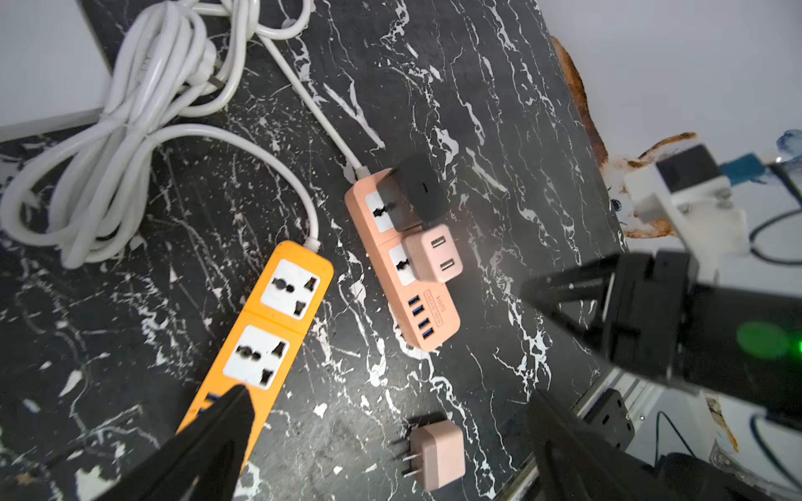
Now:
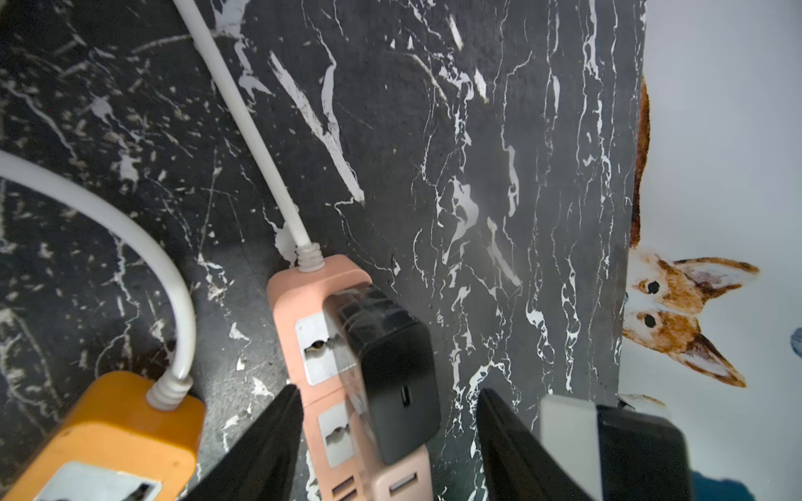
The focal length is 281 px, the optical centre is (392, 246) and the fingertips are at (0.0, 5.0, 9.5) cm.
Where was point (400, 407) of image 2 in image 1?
[423, 192]
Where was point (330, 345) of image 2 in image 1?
[385, 210]
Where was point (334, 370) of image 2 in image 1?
[391, 224]
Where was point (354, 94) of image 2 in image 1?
[366, 93]
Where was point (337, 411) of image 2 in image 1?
[398, 249]
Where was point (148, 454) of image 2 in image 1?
[313, 260]
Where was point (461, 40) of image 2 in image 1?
[416, 53]
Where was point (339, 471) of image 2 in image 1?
[409, 289]
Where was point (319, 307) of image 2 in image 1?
[375, 188]
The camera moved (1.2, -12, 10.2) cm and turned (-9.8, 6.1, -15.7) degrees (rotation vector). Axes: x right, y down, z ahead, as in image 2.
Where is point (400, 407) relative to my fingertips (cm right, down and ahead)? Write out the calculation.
Same point in image 1: (423, 192)
Lens distortion: small
With the camera's turn undone = (423, 192) rotated by (9.8, -6.1, 15.7) degrees = (415, 148)
Parallax in y = 148 - 407 = -259 px
Pixels from centre = 148 - 246 = -98 px
Depth = (focal length · move down - pixels from centre · move ahead) / parallax = (281 · (-12) - (-98) · 10.2) / (-259) = (-3372 - (-999.6)) / (-259) = -2372.4 / (-259) = 9.2 cm
Right of the camera ≈ 0.3 cm
Down from the camera ≈ 4.9 cm
From the fingertips = (right, down, depth) - fingertips = (0.3, 4.9, 9.2) - (0.0, 5.0, 9.5) = (0.3, -0.1, -0.3) cm
Between the fingers? yes
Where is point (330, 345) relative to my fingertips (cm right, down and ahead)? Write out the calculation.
Same point in image 1: (385, 210)
Lens distortion: small
With the camera's turn undone = (385, 210) rotated by (9.8, -6.1, 15.7) degrees = (372, 155)
Parallax in y = 155 - 345 = -190 px
Pixels from centre = 155 - 246 = -91 px
Depth = (focal length · move down - pixels from centre · move ahead) / parallax = (281 · (-12) - (-91) · 10.2) / (-190) = (-3372 - (-928.2)) / (-190) = -2443.8 / (-190) = 12.9 cm
Right of the camera ≈ -2.9 cm
Down from the camera ≈ 4.3 cm
From the fingertips = (right, down, depth) - fingertips = (-2.9, 4.3, 12.9) - (0.0, 5.0, 9.5) = (-2.9, -0.7, 3.4) cm
Between the fingers? no
